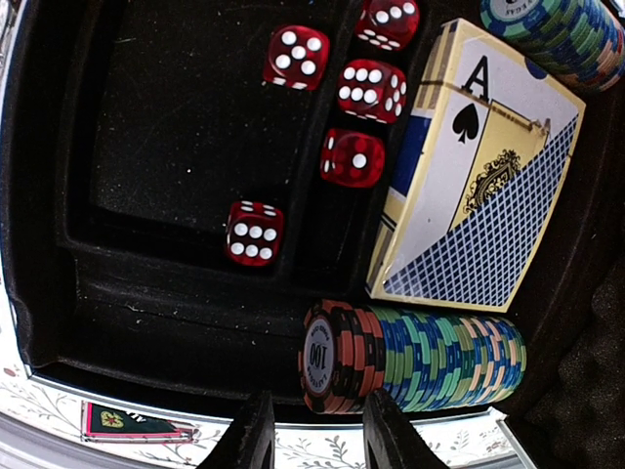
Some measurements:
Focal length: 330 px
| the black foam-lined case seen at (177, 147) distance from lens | 9.6 centimeters |
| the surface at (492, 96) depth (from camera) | 8.4 centimeters |
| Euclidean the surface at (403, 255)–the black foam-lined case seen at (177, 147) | 7.8 centimeters |
